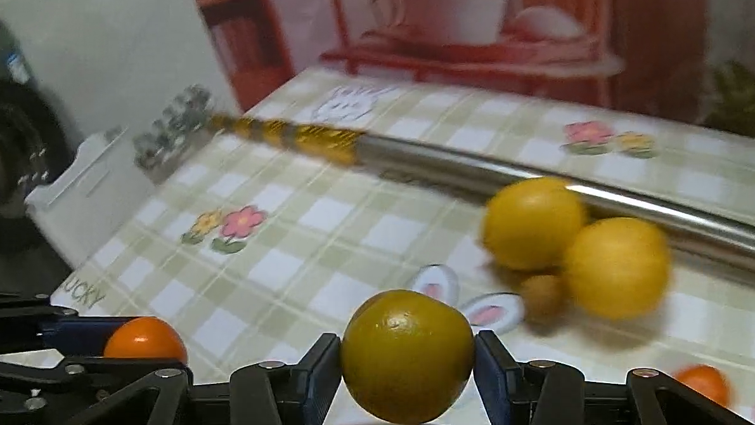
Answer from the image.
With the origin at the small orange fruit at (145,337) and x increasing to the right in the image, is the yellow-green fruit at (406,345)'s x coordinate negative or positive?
positive
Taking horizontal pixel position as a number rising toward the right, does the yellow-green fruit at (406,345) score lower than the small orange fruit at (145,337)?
no
